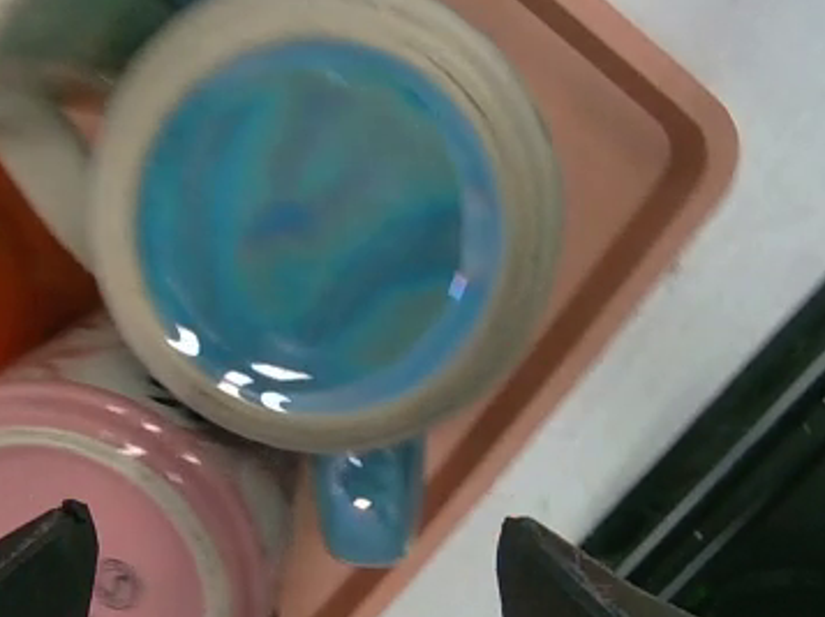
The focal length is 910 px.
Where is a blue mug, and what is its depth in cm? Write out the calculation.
Pixel: (322, 204)
Edge pixels: (152, 42), (498, 382)
Size in the image = sqrt((498 - 152)^2 + (382 - 42)^2) = 485 px
True size ≈ 8.5 cm
Depth = focal length * true size / size in the image = 910 * 8.5 / 485 = 15.9 cm
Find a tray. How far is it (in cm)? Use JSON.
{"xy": [638, 121], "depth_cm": 24.7}
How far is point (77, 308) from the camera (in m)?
0.268
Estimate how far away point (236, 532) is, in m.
0.185
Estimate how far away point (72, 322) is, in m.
0.262
